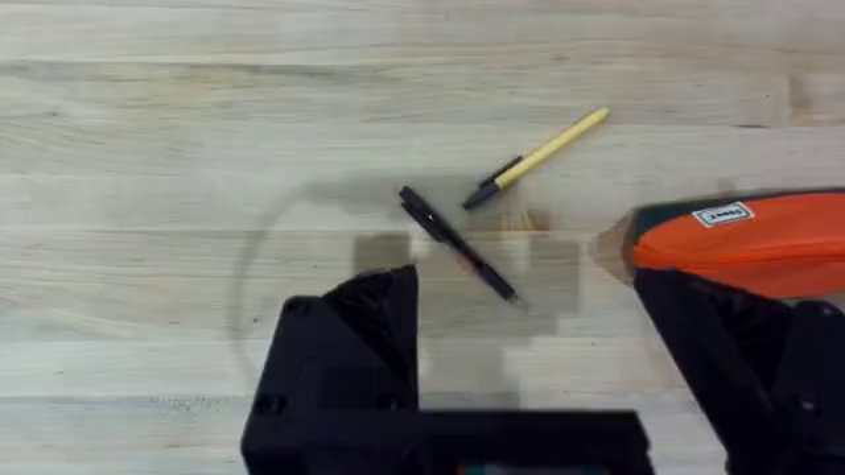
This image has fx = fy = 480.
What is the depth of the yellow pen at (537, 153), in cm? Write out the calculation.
True span ≈ 14.2 cm
Endpoints: (464, 204), (603, 108)
Apparent span = √((603 − 464)² + (204 − 108)²) = 169 px
Distance from the camera = focal length × true span / apparent span = 480 × 14.2 / 169 = 40.3 cm
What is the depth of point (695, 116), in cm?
41.2
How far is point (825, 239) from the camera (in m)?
0.316
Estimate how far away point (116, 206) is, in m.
0.397
